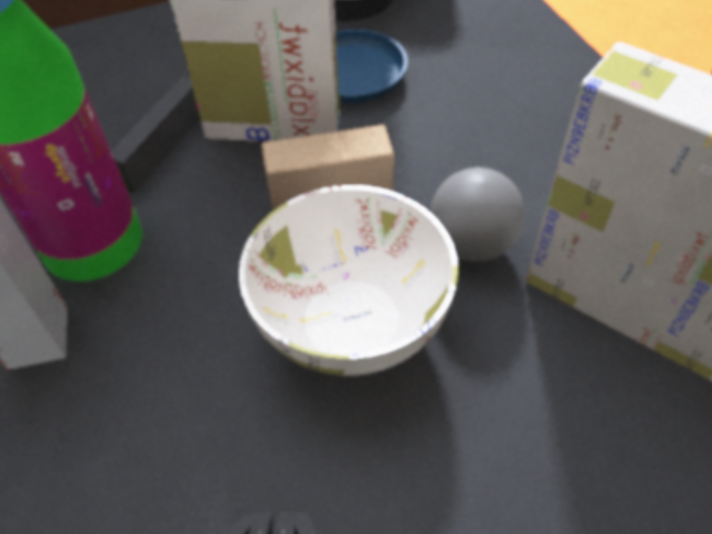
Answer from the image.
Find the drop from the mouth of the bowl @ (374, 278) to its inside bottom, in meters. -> 0.037m
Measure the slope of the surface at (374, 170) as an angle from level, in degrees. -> 90°
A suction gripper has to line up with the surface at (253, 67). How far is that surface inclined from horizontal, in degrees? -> 90°
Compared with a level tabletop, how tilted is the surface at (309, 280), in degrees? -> 44°
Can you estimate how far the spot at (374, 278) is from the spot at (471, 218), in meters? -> 0.049m
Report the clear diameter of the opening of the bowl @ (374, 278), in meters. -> 0.077m
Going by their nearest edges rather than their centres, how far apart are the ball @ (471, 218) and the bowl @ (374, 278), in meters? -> 0.010m
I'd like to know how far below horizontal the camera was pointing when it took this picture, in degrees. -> 52°
